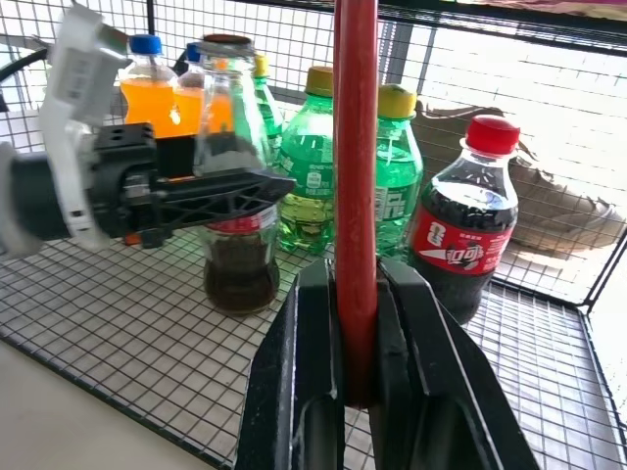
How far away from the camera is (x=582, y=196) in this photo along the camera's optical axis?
0.391m

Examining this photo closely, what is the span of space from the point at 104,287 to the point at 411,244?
229 millimetres

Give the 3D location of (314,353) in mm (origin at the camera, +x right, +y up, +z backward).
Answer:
(1, -19, -61)

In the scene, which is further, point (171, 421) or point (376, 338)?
point (171, 421)

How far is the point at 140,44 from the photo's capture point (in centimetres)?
35.6

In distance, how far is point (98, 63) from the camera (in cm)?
17.5

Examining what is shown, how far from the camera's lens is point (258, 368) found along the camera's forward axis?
64 mm

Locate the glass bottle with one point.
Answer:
[241, 268]

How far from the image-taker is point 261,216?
249mm

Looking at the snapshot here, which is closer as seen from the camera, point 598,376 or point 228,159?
point 228,159

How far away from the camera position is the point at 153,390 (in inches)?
8.69

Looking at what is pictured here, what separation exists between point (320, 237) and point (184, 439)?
19.1 cm

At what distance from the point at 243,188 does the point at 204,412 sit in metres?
0.127

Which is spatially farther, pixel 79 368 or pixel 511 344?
pixel 511 344

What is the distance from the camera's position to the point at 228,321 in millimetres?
275

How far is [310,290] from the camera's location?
0.074 metres

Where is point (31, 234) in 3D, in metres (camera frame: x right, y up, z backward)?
(-0.149, 0.000, -0.204)

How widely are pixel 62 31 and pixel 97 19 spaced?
0.016 meters
